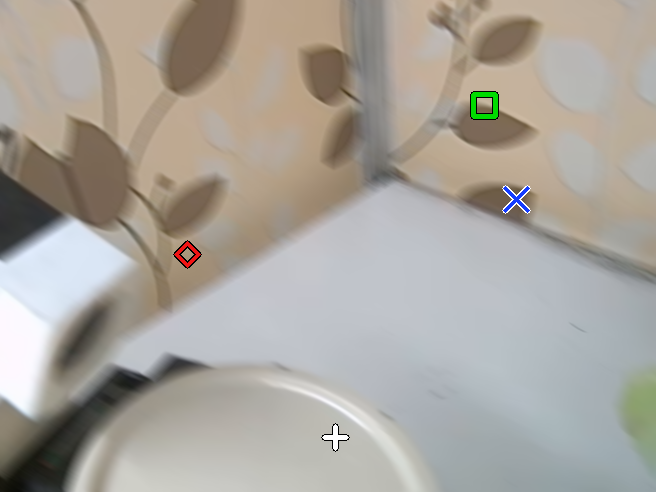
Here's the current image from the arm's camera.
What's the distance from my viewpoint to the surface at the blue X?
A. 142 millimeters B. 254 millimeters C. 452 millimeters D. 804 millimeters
D.
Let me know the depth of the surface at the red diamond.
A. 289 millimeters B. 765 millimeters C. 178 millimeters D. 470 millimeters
B.
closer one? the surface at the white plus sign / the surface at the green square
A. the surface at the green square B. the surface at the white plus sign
B.
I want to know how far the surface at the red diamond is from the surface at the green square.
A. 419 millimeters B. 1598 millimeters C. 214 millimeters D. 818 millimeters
A.
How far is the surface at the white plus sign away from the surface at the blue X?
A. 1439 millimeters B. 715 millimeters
B.
